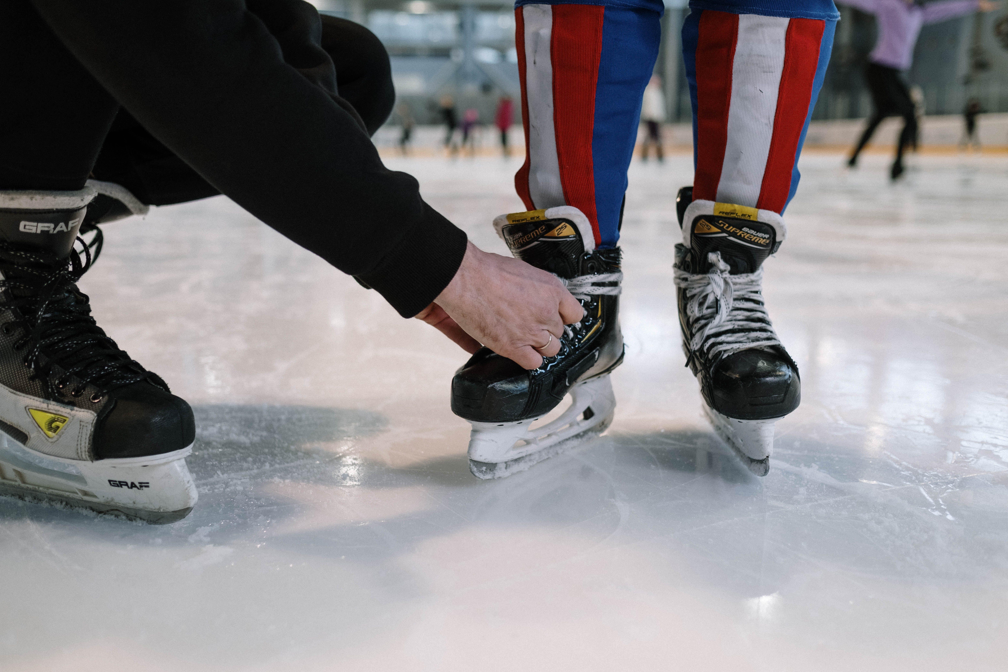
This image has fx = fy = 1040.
Q: Between the black hockey skate toe cap at column 142, row 423 and the white fleece skate cuff at column 731, row 212, what's the distance? Give it in centimetres.
A: 56.3 cm
Q: check: width of the black hockey skate toe cap at column 142, row 423 < 13 cm? Return a boolean.
A: True
Q: In the real world, how wide is the bauer supreme skate at column 734, row 322? Give it in centimetres.
A: 8.2 cm
